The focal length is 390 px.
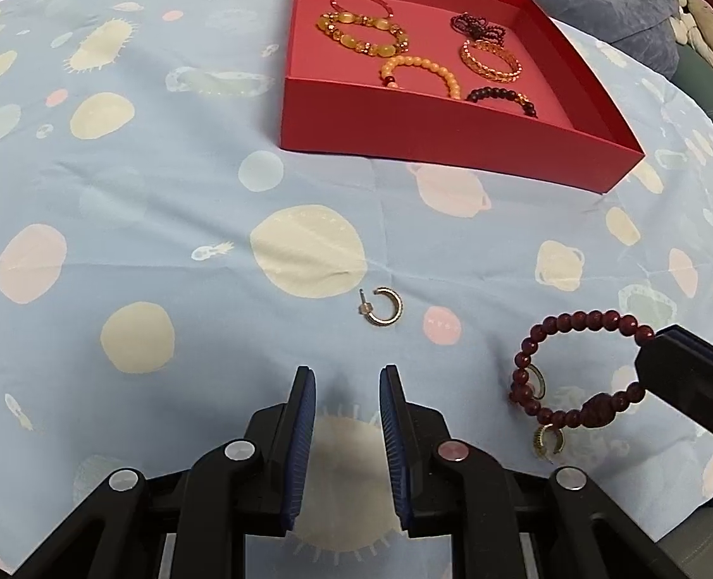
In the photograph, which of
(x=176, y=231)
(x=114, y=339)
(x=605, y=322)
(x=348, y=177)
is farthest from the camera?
(x=348, y=177)

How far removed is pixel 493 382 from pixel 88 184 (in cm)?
23.4

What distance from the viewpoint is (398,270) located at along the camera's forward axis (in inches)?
7.31

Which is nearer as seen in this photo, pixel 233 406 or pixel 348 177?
pixel 233 406

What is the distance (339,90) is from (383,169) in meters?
0.056

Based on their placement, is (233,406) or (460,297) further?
(460,297)

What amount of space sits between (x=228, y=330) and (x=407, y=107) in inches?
5.31

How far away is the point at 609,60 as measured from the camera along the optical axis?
15.36 inches

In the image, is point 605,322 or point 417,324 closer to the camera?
point 605,322

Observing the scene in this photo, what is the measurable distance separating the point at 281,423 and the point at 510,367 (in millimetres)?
126

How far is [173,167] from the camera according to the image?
0.604ft

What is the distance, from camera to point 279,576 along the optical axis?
12.0 cm

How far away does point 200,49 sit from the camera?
0.230m

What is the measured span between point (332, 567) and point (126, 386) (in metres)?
0.112

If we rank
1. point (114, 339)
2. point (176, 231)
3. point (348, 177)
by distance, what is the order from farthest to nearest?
point (348, 177) > point (176, 231) > point (114, 339)

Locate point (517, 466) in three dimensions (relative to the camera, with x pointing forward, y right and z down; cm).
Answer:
(15.7, 7.5, 8.3)

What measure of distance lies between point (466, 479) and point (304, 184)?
6.37 inches

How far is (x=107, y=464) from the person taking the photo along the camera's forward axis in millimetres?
123

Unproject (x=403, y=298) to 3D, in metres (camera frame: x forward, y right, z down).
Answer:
(0.181, 0.022, 0.004)

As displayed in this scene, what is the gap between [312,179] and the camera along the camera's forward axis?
197 millimetres

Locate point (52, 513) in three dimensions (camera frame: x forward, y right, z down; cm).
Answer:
(10.6, -12.8, 9.7)

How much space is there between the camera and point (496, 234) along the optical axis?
0.681 ft

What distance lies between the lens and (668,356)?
0.092m
